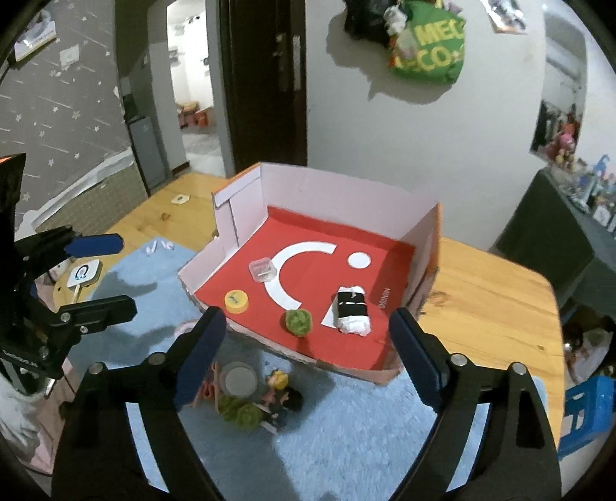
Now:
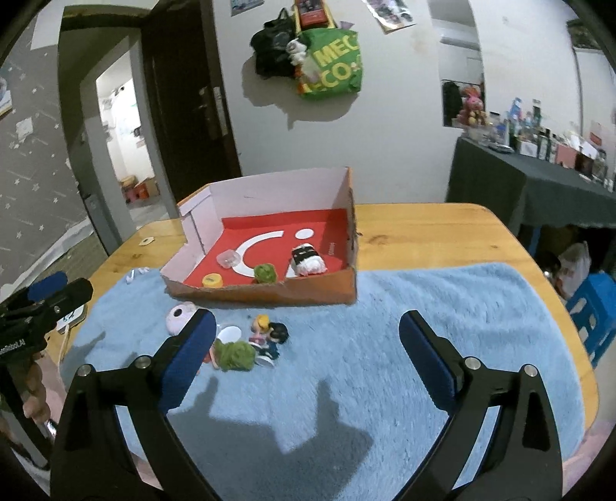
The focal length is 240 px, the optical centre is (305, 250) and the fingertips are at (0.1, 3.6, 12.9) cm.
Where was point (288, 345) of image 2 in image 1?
[298, 416]
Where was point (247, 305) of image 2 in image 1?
[268, 348]
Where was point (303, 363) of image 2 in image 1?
[306, 439]
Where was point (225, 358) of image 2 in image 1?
[227, 416]
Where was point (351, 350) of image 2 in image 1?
[358, 441]
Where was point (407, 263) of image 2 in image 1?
[456, 345]
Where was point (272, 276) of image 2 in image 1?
[305, 328]
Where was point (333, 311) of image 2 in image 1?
[358, 392]
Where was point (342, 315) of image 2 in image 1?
[366, 399]
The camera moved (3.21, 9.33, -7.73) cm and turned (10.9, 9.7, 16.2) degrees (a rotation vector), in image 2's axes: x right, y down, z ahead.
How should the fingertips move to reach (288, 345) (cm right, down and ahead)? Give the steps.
In image 1: (298, 416)
Lens distortion: too large to triangulate
Depth: about 23.7 cm
Right of the camera: about -1.8 cm
Down from the camera: about 10.0 cm
From the fingertips = (right, down, depth) - fingertips = (-1.8, 10.0, 23.7) - (0.1, 3.6, 12.9) = (-1.9, 6.4, 10.8) cm
Would closing now pinch that exact spot? no
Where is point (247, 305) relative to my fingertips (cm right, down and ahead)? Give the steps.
In image 1: (268, 348)
Lens distortion: small
Without the rotation = (268, 348) rotated by (-10.9, -9.7, -16.2) degrees = (259, 425)
Shift in y = 425 - 305 = 120 px
Pixels from centre = 425 - 250 = 175 px
Depth = (focal length * move down - pixels from centre * move ahead) / shift = (240 * 9.33 - 175 * (-7.73)) / 120 = (2239.2 - (-1352.75)) / 120 = 3591.95 / 120 = 29.9 cm
Right of the camera: about -7.5 cm
Down from the camera: about 7.2 cm
From the fingertips = (right, down, depth) - fingertips = (-7.5, 7.2, 29.9) - (0.1, 3.6, 12.9) = (-7.6, 3.6, 17.0) cm
Would closing now pinch that exact spot? no
